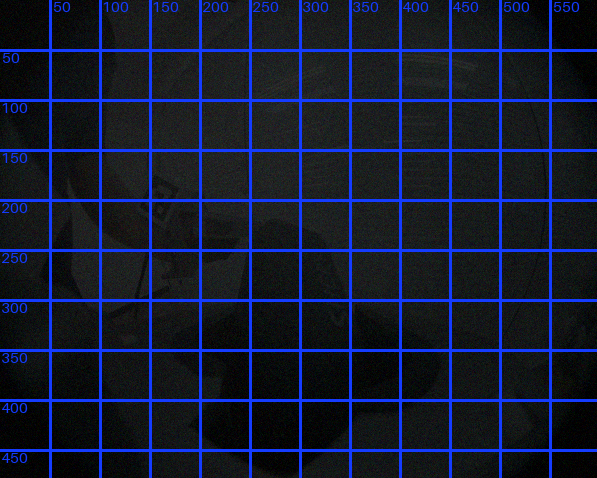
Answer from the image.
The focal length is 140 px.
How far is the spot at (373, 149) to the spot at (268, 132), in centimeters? 36.9
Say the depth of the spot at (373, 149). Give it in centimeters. 31.8
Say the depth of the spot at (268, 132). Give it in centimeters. 44.0
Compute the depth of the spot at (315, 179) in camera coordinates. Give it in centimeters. 41.3
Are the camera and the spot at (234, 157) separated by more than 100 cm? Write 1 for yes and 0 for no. 0
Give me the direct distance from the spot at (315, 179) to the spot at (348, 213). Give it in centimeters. 14.3
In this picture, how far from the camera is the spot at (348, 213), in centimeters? 39.2
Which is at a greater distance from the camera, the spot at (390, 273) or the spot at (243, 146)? spot at (243, 146)
